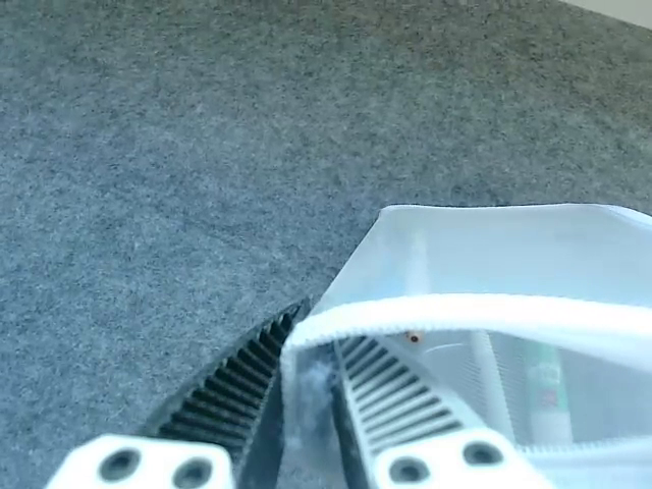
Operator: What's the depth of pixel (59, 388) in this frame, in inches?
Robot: about 10 inches
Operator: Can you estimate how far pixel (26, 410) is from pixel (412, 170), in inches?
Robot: about 11 inches
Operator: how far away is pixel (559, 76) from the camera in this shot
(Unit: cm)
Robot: about 36 centimetres
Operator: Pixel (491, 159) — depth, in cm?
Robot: about 33 centimetres
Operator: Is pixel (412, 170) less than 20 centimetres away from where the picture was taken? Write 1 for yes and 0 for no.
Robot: 0
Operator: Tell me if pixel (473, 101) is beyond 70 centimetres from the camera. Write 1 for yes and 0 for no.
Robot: 0
